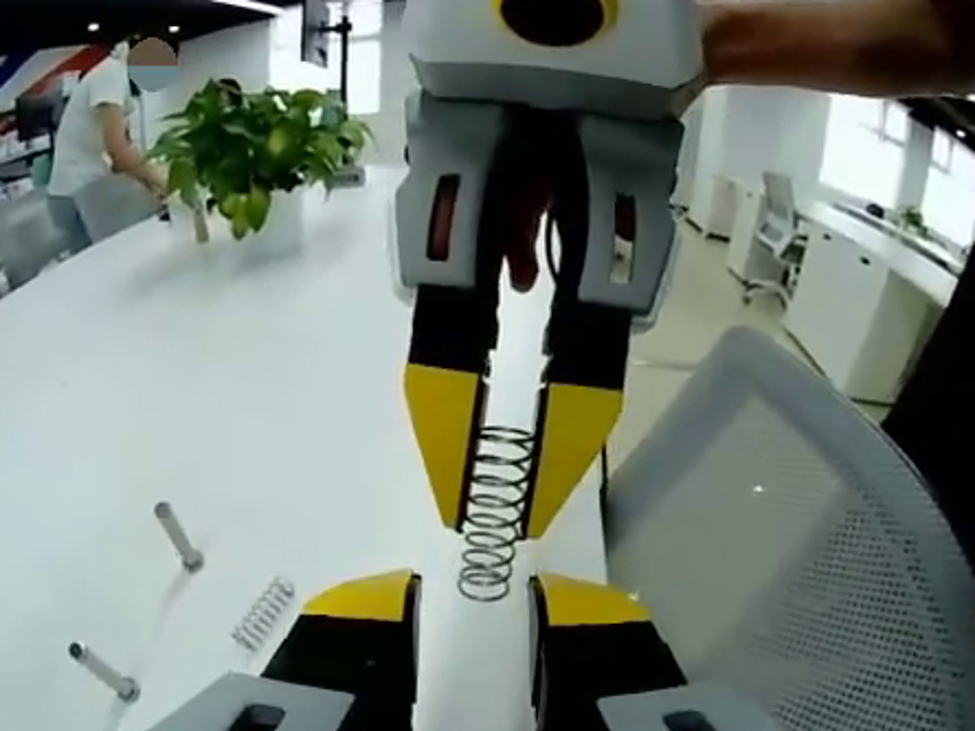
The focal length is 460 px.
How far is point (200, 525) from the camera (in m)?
0.278
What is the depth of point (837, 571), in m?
0.176
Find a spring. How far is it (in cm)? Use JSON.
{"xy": [501, 486], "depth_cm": 12.0}
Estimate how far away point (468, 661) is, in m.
0.221
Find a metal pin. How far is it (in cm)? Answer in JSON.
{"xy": [194, 560], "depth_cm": 24.6}
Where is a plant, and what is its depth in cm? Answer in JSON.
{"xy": [242, 150], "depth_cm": 59.8}
